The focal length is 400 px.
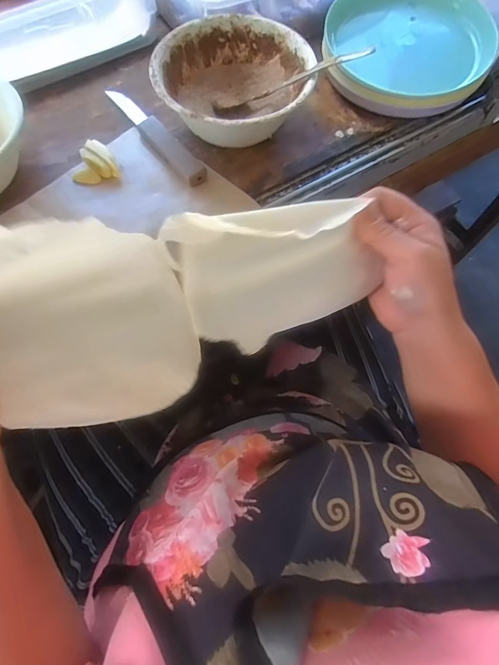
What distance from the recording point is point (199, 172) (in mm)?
389

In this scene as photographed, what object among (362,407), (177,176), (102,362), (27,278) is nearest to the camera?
(27,278)

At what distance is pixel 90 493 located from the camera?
18.46 inches

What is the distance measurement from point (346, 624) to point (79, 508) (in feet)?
1.18

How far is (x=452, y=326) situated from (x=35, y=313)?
0.29 metres

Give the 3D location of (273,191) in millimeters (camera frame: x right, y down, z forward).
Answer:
(23, -142, 403)

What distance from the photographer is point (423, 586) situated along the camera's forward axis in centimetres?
20.4

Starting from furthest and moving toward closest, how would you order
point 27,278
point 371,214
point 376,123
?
point 376,123
point 371,214
point 27,278

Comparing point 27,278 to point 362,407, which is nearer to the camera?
point 27,278

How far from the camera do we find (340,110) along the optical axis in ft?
1.45

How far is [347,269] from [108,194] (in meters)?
0.24

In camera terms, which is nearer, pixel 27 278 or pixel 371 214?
pixel 27 278

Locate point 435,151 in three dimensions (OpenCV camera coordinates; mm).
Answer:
(220, -215, 482)

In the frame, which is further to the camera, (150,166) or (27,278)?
(150,166)

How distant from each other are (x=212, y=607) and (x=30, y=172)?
0.41 m

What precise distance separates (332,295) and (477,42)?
14.33 inches

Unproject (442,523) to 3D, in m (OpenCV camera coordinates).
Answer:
(0.105, 0.104, 0.227)

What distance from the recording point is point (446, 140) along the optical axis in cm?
47.3

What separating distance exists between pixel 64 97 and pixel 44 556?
454 millimetres

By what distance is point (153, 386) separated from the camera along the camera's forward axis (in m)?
0.28

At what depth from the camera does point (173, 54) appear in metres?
0.40

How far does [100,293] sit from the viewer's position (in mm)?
257

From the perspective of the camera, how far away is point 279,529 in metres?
0.27
